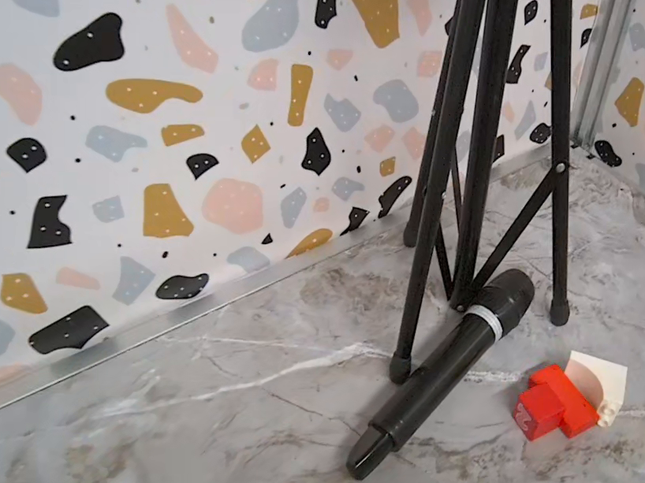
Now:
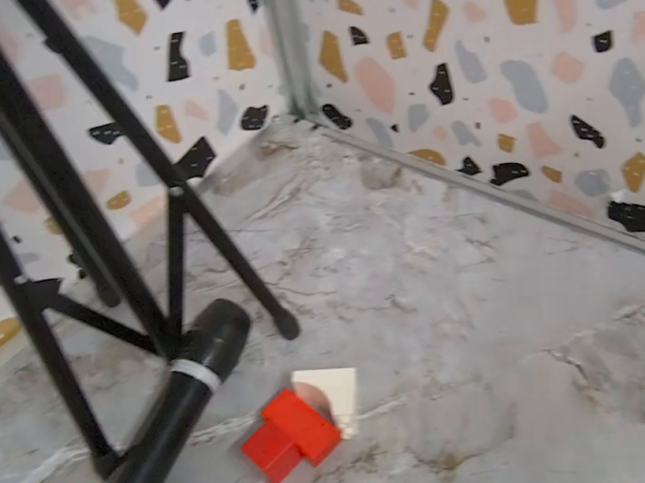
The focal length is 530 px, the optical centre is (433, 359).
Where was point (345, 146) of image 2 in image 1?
[620, 181]
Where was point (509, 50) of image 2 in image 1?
out of view
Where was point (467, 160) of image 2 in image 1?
out of view
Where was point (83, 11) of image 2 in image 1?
hidden
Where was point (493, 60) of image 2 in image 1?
out of view
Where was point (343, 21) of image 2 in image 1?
out of view
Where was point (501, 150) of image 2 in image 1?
out of view
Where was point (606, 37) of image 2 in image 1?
out of view
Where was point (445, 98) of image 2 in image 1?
out of view
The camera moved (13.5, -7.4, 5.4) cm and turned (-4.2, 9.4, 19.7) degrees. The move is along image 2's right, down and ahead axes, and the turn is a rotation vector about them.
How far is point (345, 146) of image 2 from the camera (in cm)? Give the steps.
Match in image 1: (620, 181)
Lens distortion: small, but non-square pixels can throw off triangulation
Estimated depth ≈ 60.6 cm
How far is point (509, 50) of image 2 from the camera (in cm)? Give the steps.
Match in image 1: out of view, so can't triangulate
Estimated depth ≈ 52.1 cm
